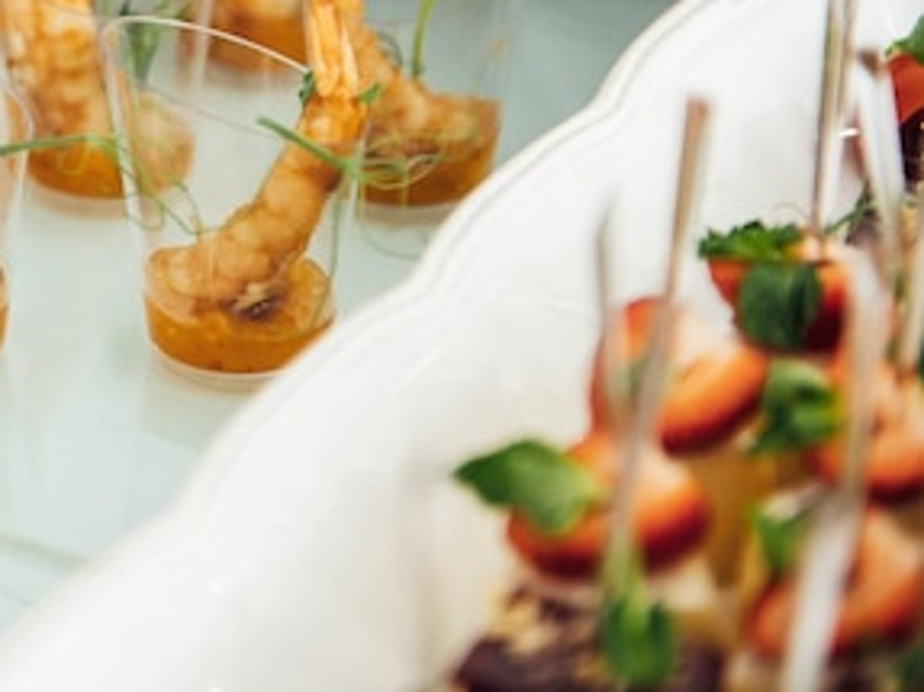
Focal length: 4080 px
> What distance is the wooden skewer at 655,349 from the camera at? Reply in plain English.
The camera sees the wooden skewer at 655,349 at a depth of 534 millimeters.
